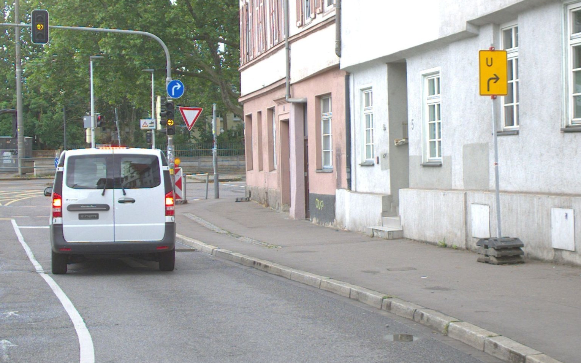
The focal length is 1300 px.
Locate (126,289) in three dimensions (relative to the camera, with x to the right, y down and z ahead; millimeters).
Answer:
(-2157, 1403, 17099)

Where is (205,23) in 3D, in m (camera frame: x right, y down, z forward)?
(-4.49, -8.28, 68.68)

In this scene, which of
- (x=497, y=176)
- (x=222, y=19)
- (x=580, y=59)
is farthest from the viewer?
(x=222, y=19)

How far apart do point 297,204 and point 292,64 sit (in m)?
3.85

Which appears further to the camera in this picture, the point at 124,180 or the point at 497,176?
the point at 497,176

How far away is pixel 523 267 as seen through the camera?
17.5m

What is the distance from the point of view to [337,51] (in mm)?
30030

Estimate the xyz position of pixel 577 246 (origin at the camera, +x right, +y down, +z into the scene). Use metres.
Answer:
(3.74, 0.83, 16.96)

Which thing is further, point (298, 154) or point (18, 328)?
point (298, 154)

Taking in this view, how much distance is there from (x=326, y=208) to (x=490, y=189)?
456 inches

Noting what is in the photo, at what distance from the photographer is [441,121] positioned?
924 inches

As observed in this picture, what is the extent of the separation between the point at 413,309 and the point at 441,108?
10.6m

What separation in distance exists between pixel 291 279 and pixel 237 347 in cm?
713

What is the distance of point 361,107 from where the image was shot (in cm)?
2864

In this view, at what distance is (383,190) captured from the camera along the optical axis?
27123mm

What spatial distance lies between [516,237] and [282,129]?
20.2 m

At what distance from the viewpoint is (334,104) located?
31746mm

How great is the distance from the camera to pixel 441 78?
23.3 meters

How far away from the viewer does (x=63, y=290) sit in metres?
16.9

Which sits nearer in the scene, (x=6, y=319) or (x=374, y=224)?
(x=6, y=319)

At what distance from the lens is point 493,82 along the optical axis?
17954 millimetres

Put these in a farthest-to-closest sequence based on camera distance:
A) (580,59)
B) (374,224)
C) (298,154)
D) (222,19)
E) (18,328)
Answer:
(222,19)
(298,154)
(374,224)
(580,59)
(18,328)

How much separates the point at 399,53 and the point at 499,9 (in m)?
5.44
